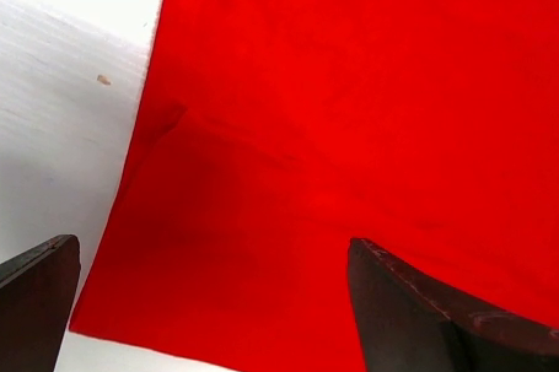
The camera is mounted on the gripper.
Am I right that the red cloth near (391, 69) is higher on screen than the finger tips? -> Yes
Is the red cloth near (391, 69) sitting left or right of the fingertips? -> Right
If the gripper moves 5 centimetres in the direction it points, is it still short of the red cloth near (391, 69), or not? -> Yes
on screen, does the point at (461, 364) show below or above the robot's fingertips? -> Below
